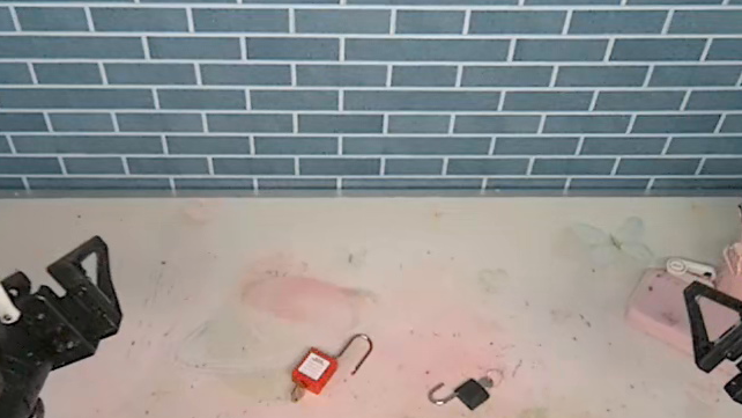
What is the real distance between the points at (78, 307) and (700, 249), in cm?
91.1
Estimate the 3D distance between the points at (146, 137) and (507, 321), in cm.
55.9
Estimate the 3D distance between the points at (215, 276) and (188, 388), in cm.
18.0
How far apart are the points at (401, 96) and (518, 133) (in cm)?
17.8
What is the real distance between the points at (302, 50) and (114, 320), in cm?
56.1
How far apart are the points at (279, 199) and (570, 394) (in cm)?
50.5
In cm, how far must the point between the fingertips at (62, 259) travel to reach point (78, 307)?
9.2
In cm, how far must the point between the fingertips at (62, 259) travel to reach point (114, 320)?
10.3
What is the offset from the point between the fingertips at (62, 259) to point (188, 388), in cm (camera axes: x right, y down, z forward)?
4.8, 15.1, 32.4
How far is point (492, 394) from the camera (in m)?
1.02
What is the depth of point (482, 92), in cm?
112.9
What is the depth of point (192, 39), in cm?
107.7
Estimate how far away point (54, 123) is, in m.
1.18
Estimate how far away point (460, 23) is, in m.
1.06
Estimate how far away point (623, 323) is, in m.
1.09
